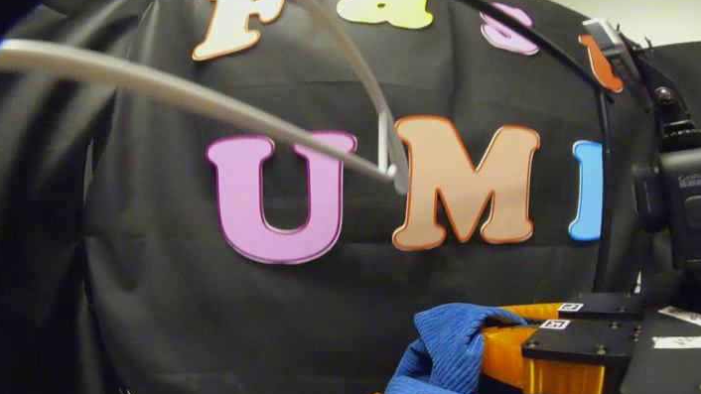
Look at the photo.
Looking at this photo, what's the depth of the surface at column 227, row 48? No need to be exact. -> roughly 58 cm
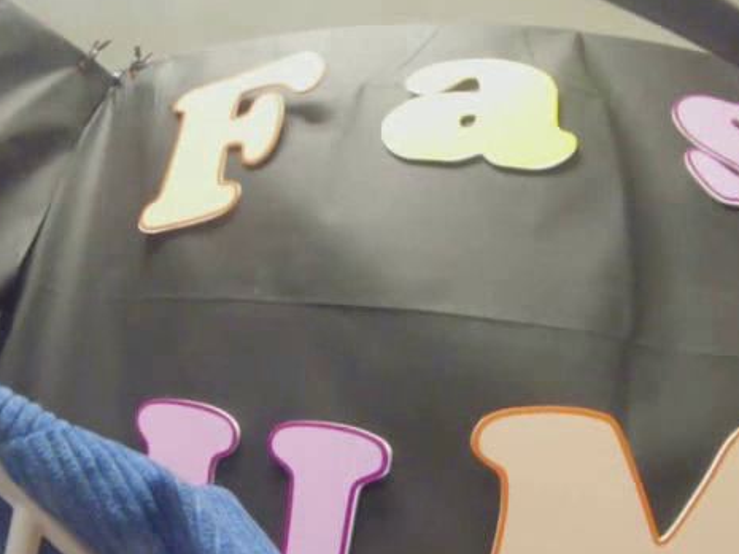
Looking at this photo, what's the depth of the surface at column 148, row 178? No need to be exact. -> roughly 71 cm
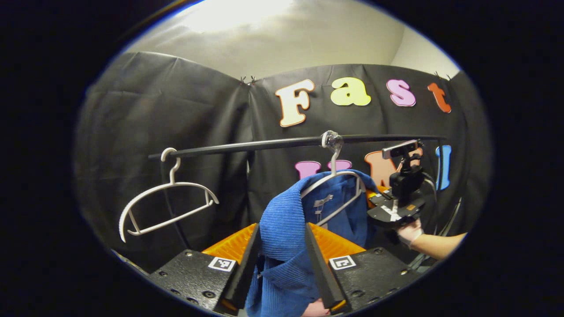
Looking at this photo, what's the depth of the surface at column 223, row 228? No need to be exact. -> roughly 66 cm
